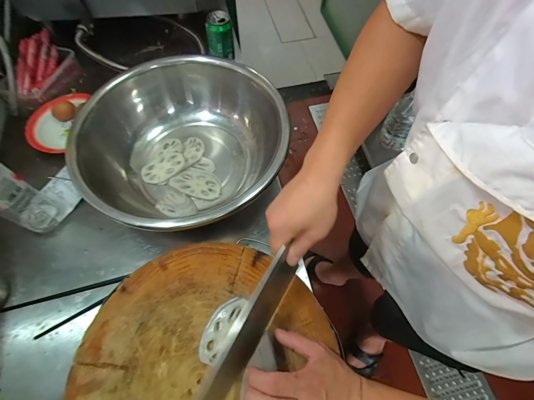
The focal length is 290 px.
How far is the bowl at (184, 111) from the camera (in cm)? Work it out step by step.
Endpoints: (66, 143), (289, 143)
Physical span ≈ 43.7 cm
Span in the image = 289 − 66 = 223 px
Distance = focal length × physical span ÷ span in the image = 290 × 43.7 ÷ 223 = 56.8 cm
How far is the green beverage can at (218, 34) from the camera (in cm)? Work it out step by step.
Endpoints: (218, 10), (222, 57)
Physical span ≈ 12.0 cm
Span in the image = √((222 − 218)² + (57 − 10)²) = 47 px
Distance = focal length × physical span ÷ span in the image = 290 × 12.0 ÷ 47 = 74.0 cm
